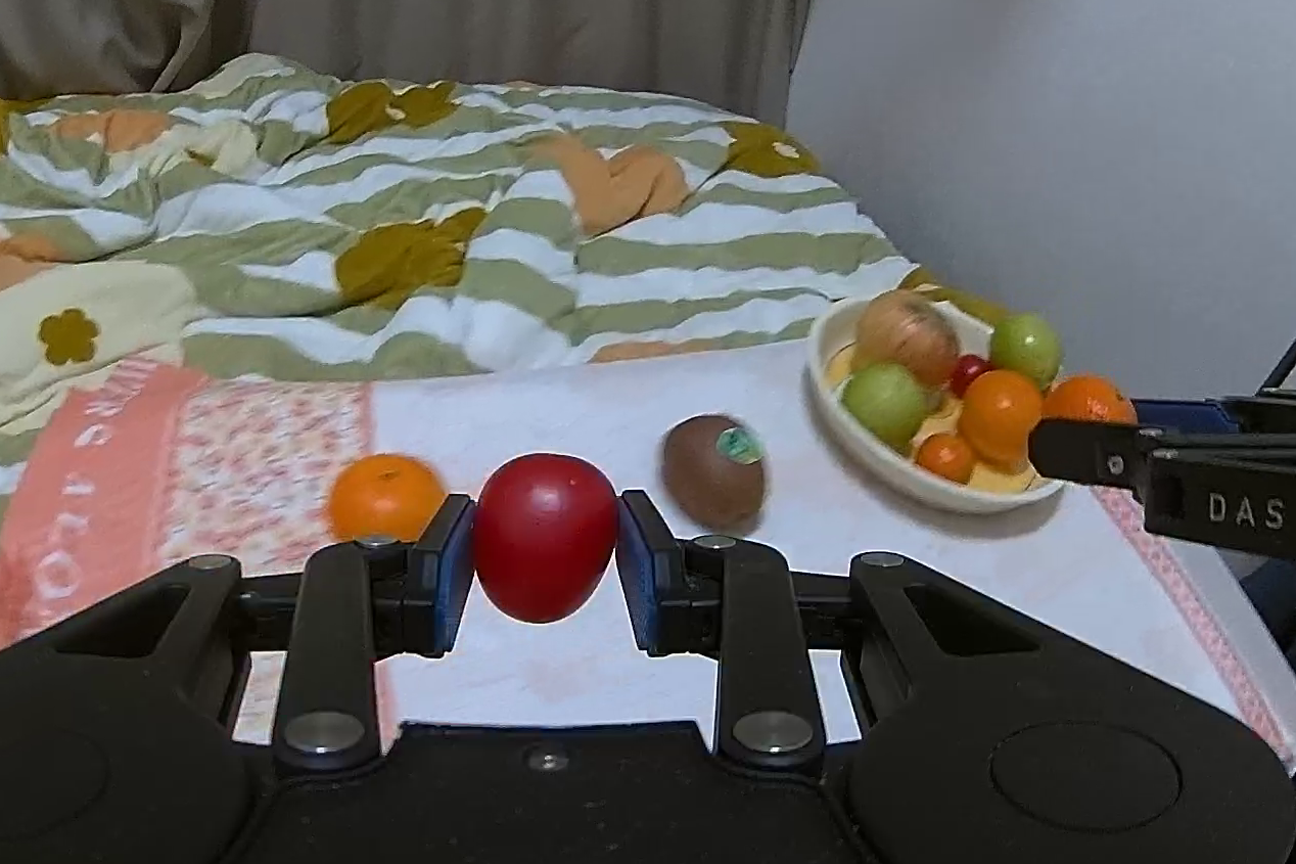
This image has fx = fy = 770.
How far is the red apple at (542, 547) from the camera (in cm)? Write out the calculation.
True size ≈ 3.3 cm
Edges: (533, 621), (554, 454)
Size in the image = √((554 - 533)² + (621 - 454)²) = 168 px
Distance from the camera = focal length × true size / size in the image = 770 × 3.3 / 168 = 15.1 cm
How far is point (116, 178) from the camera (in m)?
0.892
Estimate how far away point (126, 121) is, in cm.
97.6
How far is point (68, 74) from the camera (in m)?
1.130
